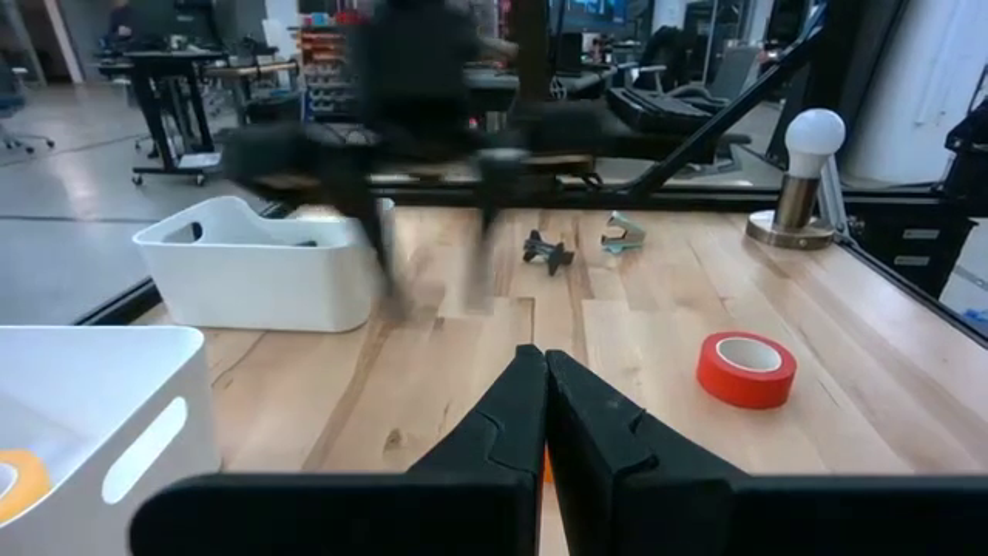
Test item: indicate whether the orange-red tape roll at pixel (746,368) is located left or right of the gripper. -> I'd say right.
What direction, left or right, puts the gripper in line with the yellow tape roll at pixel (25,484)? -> That's left.
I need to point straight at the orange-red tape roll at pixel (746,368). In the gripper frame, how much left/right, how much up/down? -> Move 18.1 cm right and 13.8 cm down.
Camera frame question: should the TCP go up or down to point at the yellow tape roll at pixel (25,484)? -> Should be down.
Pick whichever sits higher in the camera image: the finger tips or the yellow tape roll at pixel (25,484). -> The finger tips are higher in the camera image.
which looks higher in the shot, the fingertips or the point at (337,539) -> In the shot, the fingertips appear higher than the point at (337,539).
